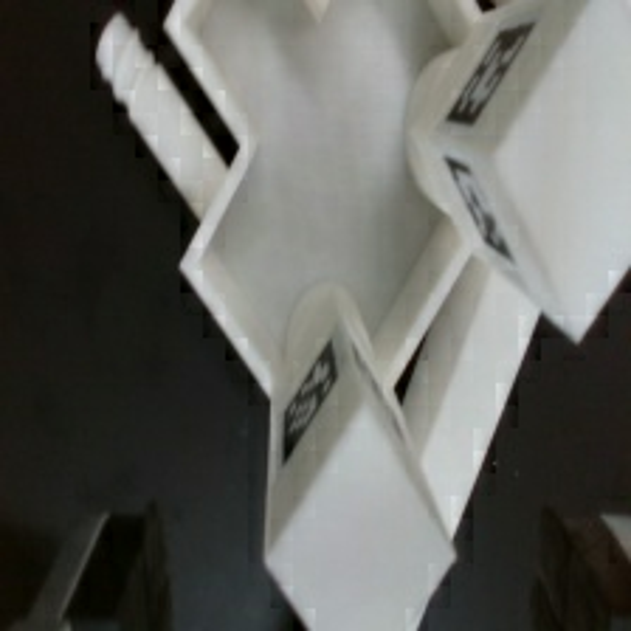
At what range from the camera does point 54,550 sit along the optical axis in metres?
0.186

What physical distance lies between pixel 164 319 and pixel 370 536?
0.111 m

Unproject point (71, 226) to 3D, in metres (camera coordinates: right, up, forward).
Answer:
(-0.093, 0.018, 0.167)

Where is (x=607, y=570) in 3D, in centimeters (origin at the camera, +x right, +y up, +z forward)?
(4.5, -2.3, 7.0)

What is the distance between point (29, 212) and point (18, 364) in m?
0.035

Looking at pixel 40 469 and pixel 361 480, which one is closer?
pixel 361 480

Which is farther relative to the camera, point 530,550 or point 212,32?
point 530,550

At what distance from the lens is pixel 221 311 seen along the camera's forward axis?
5.75 inches

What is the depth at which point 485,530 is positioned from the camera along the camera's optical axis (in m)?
0.199

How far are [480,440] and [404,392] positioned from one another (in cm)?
3.4

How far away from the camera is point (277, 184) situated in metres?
0.168

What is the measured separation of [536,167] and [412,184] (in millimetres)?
87

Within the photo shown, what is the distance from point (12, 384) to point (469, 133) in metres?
0.175

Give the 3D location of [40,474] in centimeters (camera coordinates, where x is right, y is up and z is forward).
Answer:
(-11.3, -3.7, 18.0)

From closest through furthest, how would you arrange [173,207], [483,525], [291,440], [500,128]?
[500,128]
[291,440]
[173,207]
[483,525]

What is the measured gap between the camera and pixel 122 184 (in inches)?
6.54

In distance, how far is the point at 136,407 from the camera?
0.587ft

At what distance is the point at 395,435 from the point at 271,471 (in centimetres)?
3.3

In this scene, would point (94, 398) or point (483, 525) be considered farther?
point (483, 525)

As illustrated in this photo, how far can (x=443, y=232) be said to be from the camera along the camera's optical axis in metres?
0.165

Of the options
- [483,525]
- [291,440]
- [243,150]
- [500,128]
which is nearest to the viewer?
[500,128]

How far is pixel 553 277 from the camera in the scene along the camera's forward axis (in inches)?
3.52

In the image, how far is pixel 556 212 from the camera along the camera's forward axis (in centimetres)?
8.7
